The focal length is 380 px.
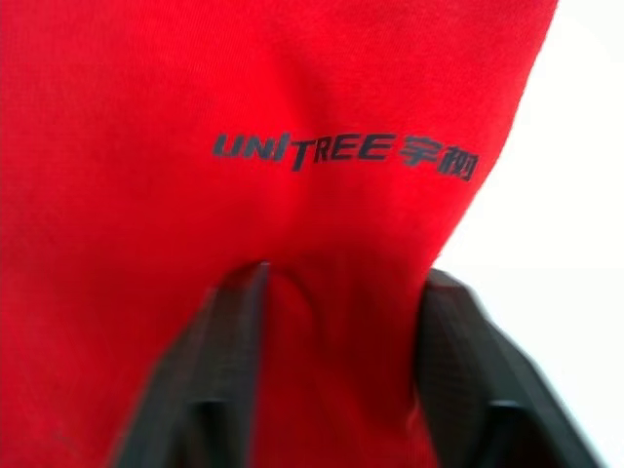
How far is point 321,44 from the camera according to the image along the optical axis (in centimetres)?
8.3

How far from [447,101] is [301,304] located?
0.054m

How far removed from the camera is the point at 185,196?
0.300ft

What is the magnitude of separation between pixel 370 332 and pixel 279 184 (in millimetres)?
39

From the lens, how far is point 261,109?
90mm

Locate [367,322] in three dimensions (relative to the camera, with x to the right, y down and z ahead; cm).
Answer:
(1.2, 1.9, 8.1)

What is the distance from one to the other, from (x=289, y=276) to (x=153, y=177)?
0.132ft

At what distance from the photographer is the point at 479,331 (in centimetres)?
6.6

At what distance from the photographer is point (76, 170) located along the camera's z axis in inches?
3.57

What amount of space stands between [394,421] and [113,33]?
0.362 feet

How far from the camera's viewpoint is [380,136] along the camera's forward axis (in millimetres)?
79

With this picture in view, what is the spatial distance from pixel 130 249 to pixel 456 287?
75mm

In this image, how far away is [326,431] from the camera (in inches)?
3.28

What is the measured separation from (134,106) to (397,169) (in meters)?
0.064

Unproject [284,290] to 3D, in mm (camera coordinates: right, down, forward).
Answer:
(-7, 14, 91)

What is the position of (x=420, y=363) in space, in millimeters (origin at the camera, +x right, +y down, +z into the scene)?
(22, 26, 76)

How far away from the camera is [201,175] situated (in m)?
0.091

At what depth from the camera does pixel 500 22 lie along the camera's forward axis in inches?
3.06
